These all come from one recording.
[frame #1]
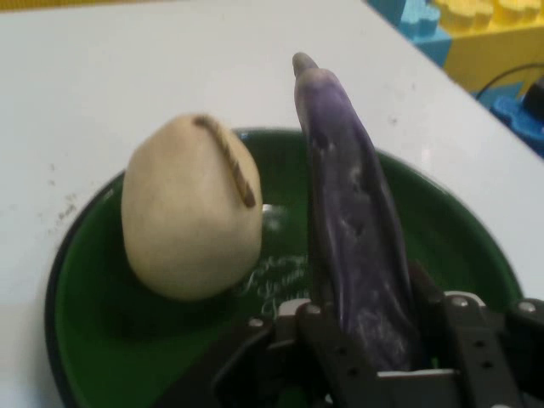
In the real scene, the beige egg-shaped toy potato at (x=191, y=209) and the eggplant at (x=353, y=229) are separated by 7.5cm, point to point.
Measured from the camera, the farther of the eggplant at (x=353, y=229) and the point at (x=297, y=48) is the point at (x=297, y=48).
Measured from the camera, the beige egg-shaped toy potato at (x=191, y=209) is 21.3cm away.
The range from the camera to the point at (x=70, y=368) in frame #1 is 20.2cm.
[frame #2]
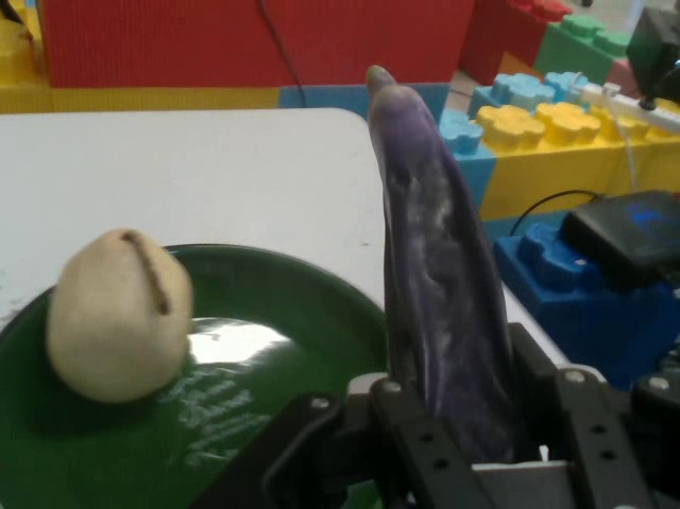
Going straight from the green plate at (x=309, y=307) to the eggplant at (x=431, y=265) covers 23.9cm.
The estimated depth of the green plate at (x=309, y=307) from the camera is 40.3cm.
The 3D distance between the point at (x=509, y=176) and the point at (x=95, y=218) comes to 93.8cm.
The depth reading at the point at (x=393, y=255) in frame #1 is 16.6cm.
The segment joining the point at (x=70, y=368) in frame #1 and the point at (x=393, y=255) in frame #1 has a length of 13.2cm.
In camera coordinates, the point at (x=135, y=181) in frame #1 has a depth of 22.4cm.
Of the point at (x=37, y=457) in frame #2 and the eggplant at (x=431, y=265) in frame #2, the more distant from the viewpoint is the point at (x=37, y=457) in frame #2.
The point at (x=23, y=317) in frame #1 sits 24.9cm from the camera.
